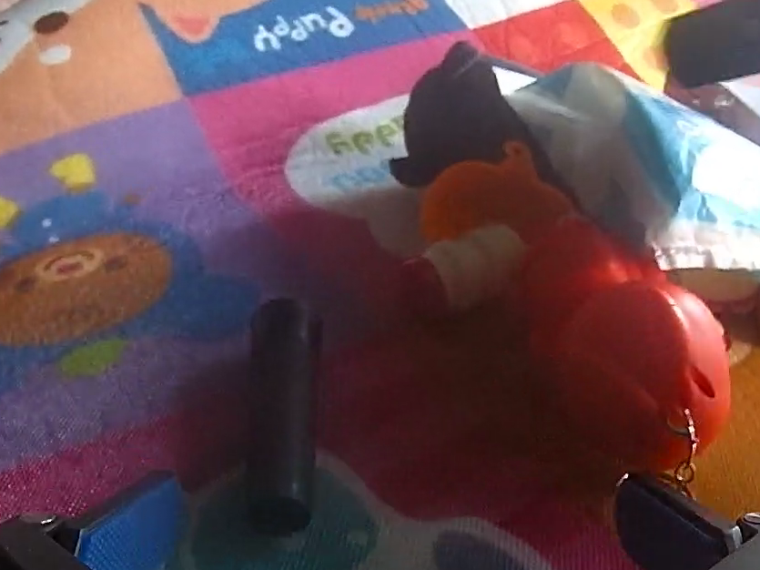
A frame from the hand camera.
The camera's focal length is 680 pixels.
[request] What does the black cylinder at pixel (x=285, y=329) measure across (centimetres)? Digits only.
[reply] 1.8
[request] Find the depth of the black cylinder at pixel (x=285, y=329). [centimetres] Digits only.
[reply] 20.3
